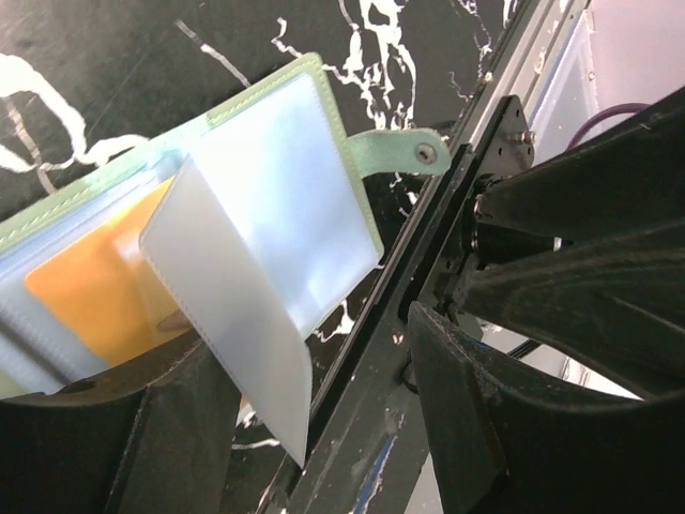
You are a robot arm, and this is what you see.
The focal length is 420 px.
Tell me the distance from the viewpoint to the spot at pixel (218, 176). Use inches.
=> 5.5 in.
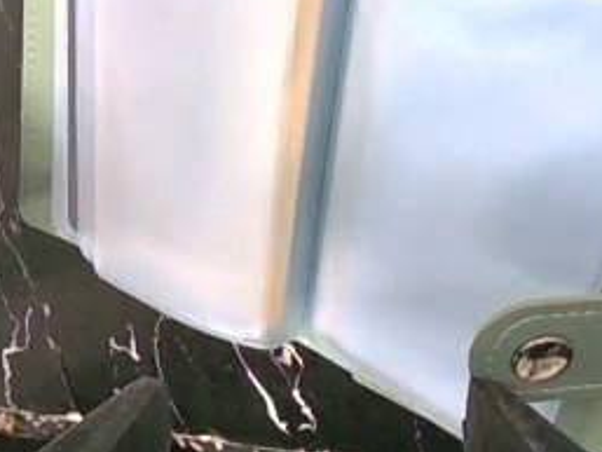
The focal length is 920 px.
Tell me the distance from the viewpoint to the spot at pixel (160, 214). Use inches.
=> 8.2 in.
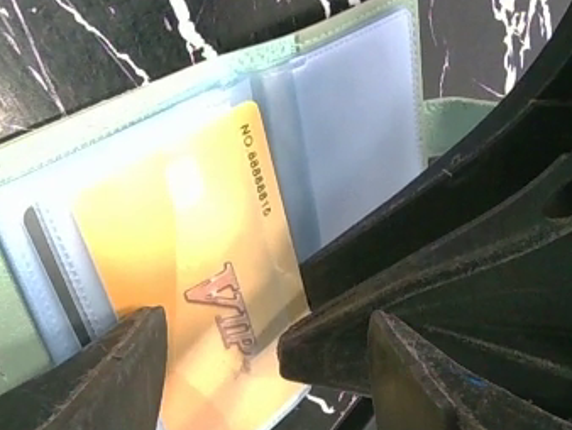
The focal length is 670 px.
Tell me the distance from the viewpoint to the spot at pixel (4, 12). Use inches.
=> 4.9 in.
